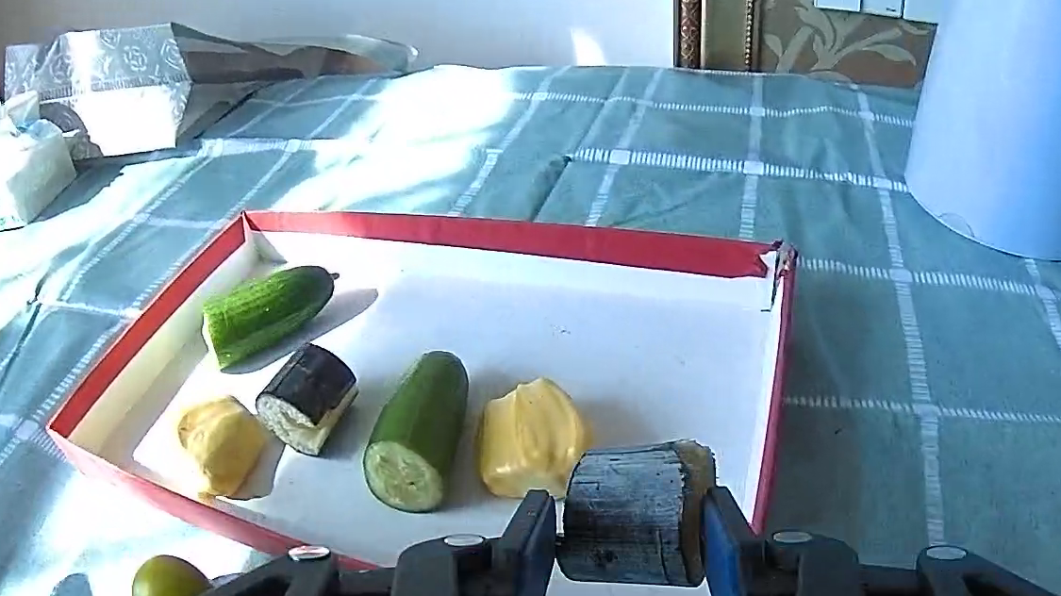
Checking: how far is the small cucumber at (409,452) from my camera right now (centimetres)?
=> Approx. 24.3 centimetres
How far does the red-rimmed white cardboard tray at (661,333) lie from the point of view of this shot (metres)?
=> Approx. 0.327 metres
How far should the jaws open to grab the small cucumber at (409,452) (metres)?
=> Approx. 0.032 metres
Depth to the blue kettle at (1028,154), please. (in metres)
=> Approx. 0.354 metres
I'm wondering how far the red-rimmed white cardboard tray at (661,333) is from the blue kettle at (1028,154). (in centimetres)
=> Approx. 24.3 centimetres
